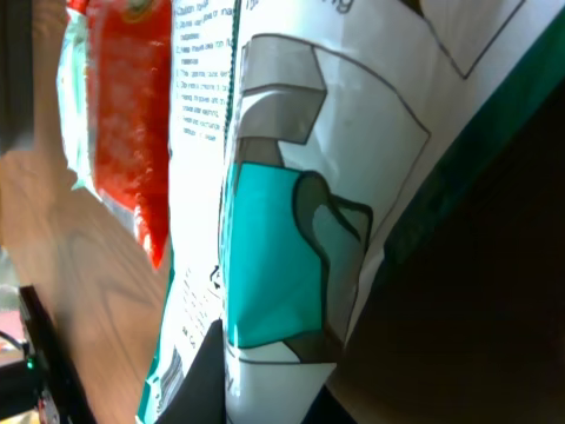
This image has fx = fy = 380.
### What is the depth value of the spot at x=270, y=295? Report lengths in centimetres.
6

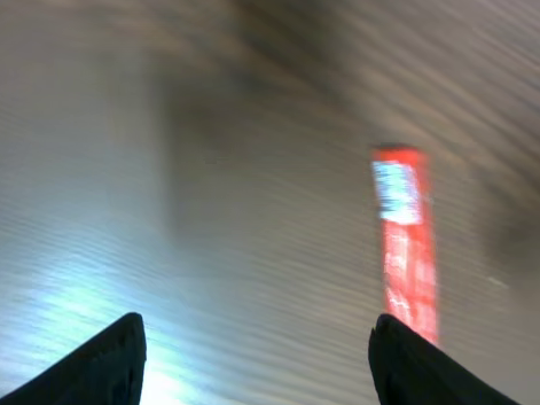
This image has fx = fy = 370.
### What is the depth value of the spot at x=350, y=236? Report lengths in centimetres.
22

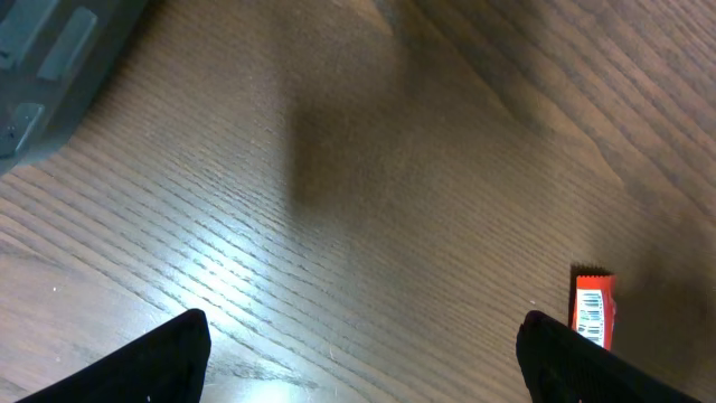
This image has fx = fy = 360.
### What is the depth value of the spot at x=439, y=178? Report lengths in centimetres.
20

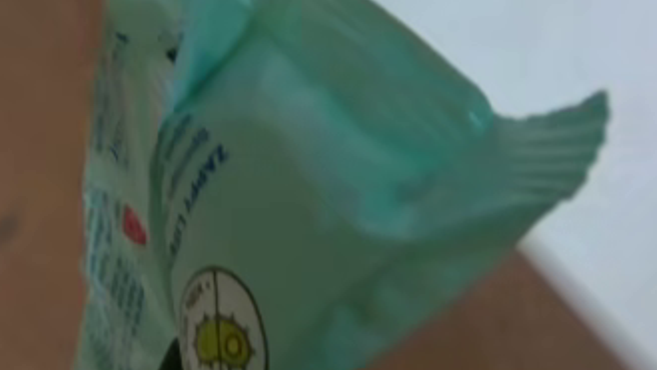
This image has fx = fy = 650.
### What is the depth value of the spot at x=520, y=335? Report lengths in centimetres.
62

